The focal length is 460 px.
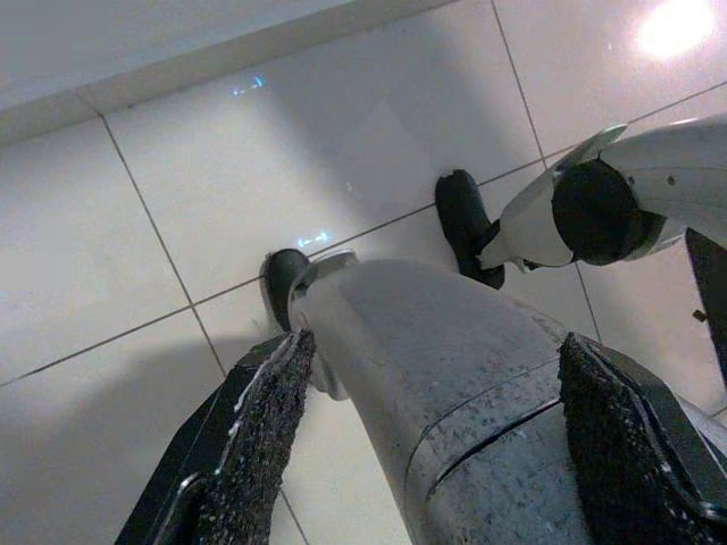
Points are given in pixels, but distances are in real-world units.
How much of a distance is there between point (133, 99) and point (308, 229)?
0.862 ft

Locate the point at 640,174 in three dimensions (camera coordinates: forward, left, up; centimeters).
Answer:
(30.5, -18.0, 6.6)

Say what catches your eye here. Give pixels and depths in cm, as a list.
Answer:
- tiled floor (135, 228): 57.1 cm

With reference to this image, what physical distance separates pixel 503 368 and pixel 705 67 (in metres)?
0.966

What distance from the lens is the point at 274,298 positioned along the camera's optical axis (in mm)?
604

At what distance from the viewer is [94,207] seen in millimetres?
557

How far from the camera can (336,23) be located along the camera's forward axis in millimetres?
594

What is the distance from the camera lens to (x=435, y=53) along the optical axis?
2.182 feet

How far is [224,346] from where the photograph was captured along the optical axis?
60.4 centimetres

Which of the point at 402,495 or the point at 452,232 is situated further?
the point at 452,232

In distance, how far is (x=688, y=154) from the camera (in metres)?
0.272

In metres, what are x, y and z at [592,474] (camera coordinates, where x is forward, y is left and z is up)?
(0.088, -0.043, -0.038)

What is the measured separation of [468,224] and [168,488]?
2.049 feet

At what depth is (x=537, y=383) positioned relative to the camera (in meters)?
0.116

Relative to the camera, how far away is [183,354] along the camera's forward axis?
0.595 metres

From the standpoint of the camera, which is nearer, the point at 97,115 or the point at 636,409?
the point at 636,409

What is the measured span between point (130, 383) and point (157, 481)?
58.2 centimetres

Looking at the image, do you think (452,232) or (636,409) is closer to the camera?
(636,409)
